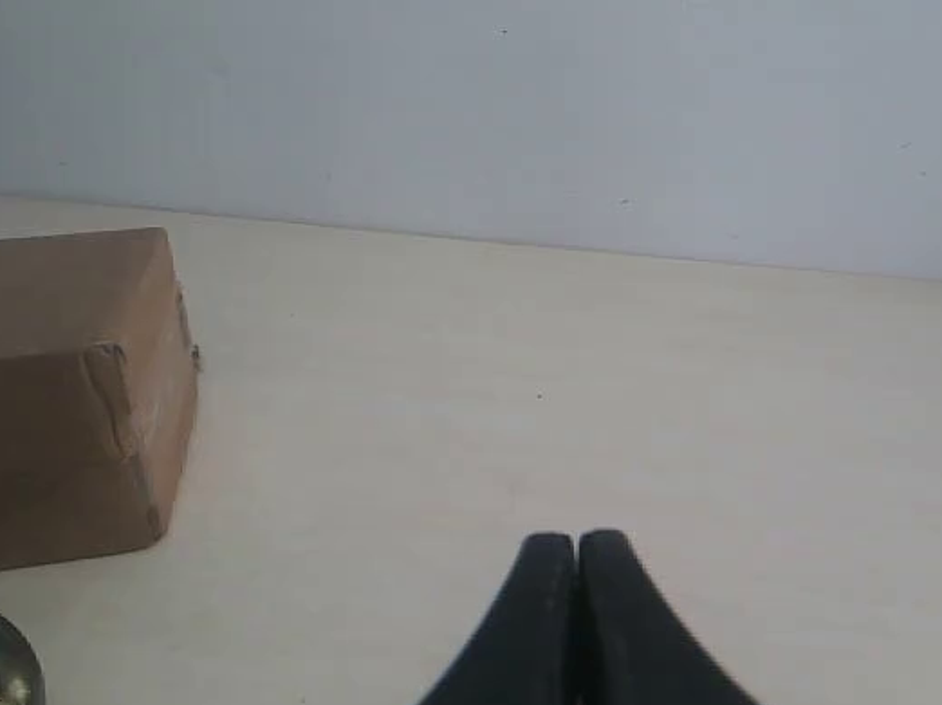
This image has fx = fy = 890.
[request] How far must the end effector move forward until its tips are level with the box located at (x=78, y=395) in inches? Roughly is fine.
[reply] I'd say 9 inches.
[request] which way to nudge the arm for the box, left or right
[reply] Left for the box.
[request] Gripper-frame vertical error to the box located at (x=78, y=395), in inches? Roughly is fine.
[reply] Move the gripper 3 inches down.
